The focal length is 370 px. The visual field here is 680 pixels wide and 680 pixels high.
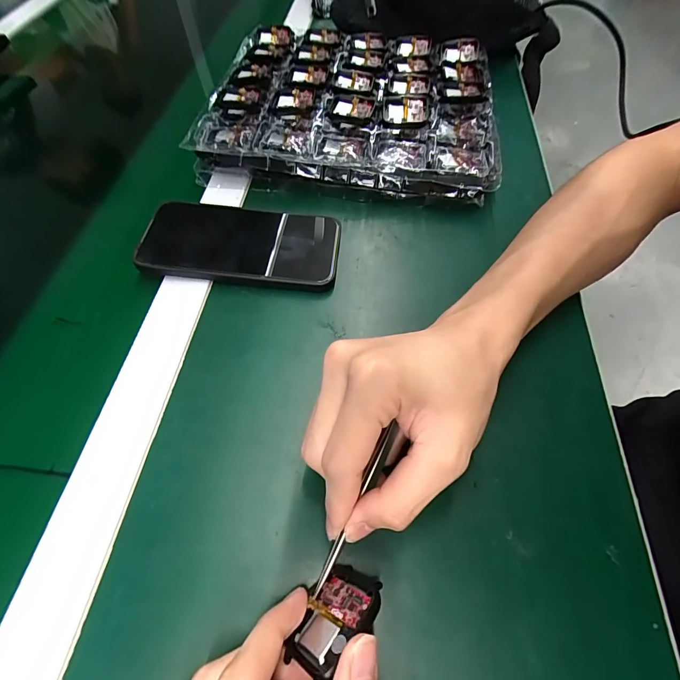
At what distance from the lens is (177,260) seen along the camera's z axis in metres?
0.295

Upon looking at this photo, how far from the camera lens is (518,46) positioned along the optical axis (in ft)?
1.570

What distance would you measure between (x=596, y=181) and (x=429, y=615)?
0.318m

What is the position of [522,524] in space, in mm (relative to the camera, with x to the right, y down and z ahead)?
(105, 106, 212)

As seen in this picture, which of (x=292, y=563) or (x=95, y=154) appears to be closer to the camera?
(x=292, y=563)

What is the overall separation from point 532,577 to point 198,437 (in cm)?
20.9

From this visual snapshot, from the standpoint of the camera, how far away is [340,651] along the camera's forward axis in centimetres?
15.9

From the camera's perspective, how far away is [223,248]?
0.988 ft

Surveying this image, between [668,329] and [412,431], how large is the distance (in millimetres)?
1316

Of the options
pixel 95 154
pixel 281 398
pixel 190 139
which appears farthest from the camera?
pixel 95 154

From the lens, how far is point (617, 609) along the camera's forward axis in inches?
7.58

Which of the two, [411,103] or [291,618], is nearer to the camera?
[291,618]

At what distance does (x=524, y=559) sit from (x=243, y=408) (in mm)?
188

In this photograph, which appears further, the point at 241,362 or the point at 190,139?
the point at 190,139

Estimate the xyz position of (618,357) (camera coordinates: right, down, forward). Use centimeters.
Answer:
(82.9, 5.2, 109.2)

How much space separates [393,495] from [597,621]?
0.422ft

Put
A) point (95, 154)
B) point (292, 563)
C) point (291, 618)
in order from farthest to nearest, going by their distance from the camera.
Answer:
point (95, 154) → point (292, 563) → point (291, 618)

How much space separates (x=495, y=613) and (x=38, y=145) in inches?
67.01

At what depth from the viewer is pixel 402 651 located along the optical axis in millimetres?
184

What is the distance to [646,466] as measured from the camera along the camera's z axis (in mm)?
360

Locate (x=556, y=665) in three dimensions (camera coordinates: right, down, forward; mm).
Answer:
(107, 161, 182)

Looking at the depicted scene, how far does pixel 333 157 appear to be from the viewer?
13.08 inches

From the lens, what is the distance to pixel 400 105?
355mm
